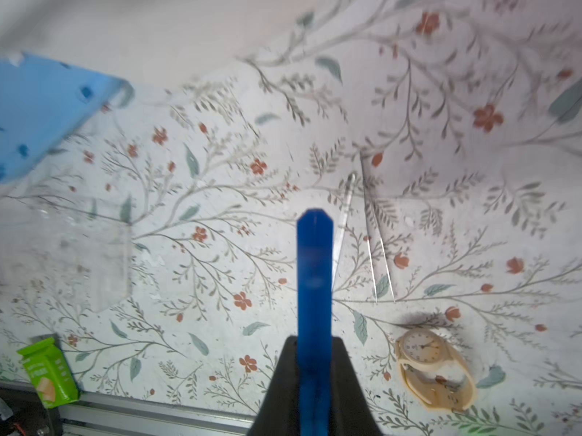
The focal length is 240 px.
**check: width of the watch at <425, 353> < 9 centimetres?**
Yes.

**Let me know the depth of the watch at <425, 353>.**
18.1 centimetres.

